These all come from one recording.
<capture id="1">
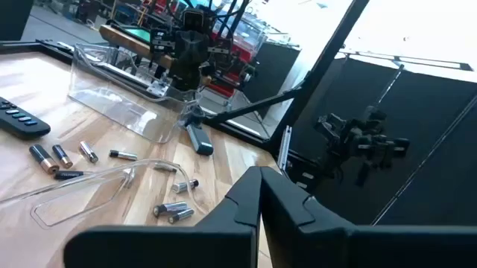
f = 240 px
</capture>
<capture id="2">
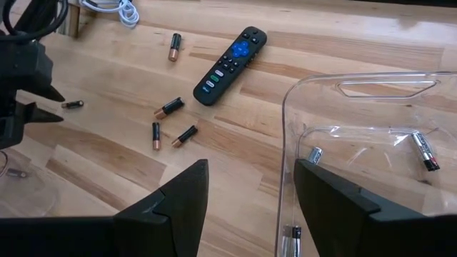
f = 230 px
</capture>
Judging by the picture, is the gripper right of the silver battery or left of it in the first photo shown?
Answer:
right
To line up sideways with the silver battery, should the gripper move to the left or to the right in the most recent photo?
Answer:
right
